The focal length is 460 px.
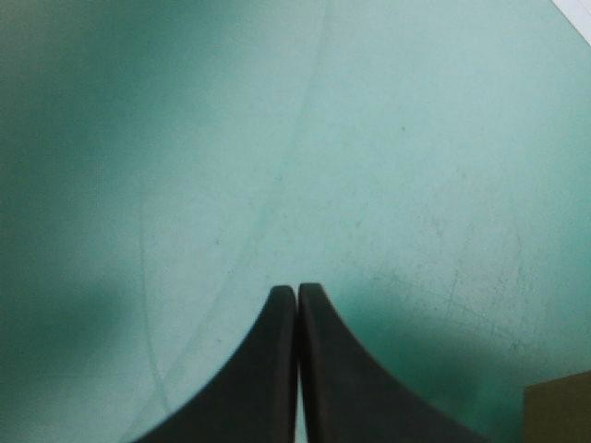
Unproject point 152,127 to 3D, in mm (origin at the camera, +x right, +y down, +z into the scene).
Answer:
(-74, -38, 245)

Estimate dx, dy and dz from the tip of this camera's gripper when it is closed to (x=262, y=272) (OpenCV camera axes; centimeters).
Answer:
(-1.8, 1.1, 14.2)

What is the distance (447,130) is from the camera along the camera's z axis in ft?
1.153

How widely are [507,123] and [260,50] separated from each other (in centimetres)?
22.7

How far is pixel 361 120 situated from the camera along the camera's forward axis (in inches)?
12.52

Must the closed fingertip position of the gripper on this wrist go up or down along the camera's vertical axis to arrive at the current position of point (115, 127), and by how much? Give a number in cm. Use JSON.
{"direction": "up", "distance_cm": 6.8}

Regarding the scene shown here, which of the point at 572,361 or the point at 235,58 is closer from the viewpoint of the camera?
the point at 235,58

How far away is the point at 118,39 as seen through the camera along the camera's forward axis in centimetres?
24.5

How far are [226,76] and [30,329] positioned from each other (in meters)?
0.167

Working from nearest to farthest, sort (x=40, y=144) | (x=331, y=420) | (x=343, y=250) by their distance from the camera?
(x=331, y=420) → (x=40, y=144) → (x=343, y=250)

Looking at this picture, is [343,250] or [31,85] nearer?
[31,85]

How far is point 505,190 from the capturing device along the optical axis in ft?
1.226

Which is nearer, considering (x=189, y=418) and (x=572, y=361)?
(x=189, y=418)

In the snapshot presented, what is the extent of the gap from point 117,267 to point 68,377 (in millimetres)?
51

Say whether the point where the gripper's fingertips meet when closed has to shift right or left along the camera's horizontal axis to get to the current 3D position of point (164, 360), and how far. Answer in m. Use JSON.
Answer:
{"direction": "left", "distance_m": 0.064}

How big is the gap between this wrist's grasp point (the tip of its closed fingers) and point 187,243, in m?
0.135

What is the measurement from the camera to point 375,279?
0.299 metres

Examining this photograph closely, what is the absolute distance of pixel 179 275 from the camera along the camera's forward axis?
9.34 inches

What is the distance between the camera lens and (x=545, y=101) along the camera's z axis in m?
0.423

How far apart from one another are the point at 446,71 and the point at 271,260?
8.42 inches

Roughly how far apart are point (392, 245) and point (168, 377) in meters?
0.165

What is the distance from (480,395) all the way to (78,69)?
12.92 inches

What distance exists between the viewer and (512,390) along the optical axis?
1.125 ft

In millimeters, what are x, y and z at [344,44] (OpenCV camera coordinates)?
(37, -108, 322)

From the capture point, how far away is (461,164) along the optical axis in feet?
1.156

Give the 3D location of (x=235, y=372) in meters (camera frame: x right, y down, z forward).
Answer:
(-0.010, 0.029, 0.078)

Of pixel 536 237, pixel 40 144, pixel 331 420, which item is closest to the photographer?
pixel 331 420
